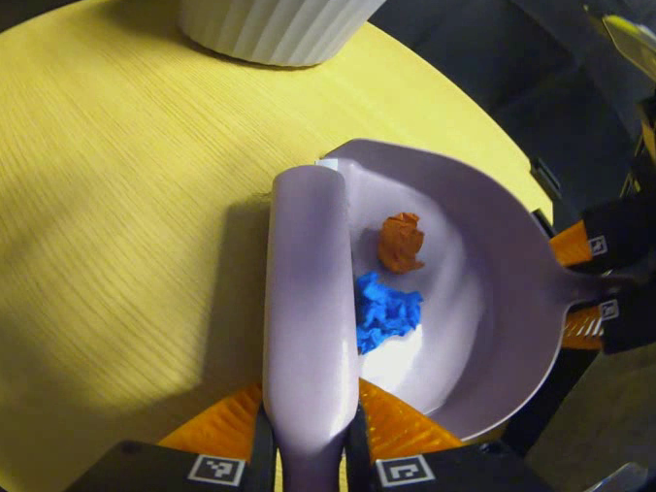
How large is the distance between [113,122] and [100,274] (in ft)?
0.402

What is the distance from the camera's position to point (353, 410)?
104 mm

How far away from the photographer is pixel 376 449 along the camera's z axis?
80 mm

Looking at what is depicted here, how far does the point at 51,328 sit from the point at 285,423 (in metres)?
0.138

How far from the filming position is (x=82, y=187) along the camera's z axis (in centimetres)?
14.3

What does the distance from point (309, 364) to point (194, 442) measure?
53 millimetres

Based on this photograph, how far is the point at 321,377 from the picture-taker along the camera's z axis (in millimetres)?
104

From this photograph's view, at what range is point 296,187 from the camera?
0.141 m

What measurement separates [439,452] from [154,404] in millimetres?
143

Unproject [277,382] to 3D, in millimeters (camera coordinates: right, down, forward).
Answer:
(-18, 58, 104)

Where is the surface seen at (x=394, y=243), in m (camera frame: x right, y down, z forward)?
(0.044, -0.002, 0.202)

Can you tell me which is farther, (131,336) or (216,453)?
(131,336)

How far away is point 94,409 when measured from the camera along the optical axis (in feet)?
0.362

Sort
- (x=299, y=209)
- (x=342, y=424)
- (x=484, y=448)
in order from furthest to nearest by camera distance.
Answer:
(x=299, y=209)
(x=342, y=424)
(x=484, y=448)

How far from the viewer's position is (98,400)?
4.48 inches

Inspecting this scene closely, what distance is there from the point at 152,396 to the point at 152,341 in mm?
36

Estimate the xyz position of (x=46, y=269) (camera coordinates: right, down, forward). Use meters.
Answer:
(-0.158, 0.016, 0.121)

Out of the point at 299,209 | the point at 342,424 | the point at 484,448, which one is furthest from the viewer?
the point at 299,209

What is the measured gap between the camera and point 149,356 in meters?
0.137

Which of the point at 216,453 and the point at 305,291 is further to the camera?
the point at 305,291

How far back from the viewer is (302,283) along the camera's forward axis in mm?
120

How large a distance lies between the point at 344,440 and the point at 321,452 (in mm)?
10
